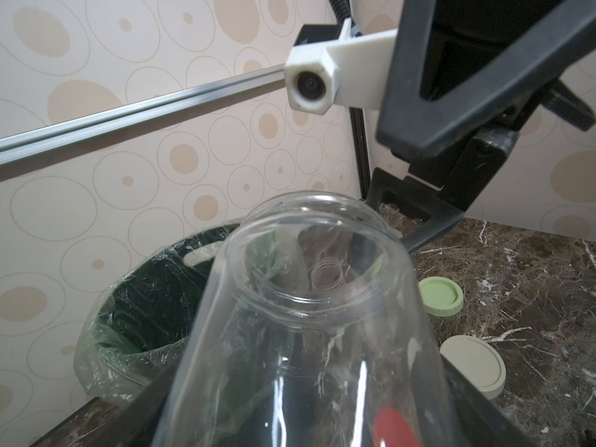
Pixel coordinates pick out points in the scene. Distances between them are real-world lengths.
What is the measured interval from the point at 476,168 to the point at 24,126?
0.593 meters

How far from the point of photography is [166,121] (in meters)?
0.519

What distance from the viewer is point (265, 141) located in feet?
2.184

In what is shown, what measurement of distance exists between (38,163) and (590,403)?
0.833 m

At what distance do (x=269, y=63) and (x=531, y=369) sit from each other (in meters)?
0.745

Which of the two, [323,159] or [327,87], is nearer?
[327,87]

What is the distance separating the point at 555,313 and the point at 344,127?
0.674 meters

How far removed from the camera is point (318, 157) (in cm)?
78.5

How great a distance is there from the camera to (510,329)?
14.96 inches

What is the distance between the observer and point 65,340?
489mm

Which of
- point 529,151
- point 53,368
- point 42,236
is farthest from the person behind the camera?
point 529,151

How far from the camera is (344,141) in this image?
2.749 ft

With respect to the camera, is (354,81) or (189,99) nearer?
(354,81)

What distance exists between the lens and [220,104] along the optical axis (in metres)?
0.575

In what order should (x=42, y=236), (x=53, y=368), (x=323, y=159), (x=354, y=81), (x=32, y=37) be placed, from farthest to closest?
(x=323, y=159) > (x=53, y=368) > (x=42, y=236) > (x=32, y=37) > (x=354, y=81)

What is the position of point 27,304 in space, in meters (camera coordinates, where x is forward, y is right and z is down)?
(0.448, -0.461, 0.129)

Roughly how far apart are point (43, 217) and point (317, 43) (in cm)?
53.0

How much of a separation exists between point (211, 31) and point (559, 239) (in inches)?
32.74

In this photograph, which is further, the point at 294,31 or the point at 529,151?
the point at 294,31

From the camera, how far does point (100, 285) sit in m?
0.508

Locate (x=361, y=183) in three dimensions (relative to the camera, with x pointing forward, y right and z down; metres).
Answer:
(0.919, 0.239, -0.140)

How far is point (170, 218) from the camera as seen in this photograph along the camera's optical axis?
0.563 meters

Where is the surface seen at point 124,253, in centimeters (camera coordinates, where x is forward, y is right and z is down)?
(52.2, -34.9, 5.7)
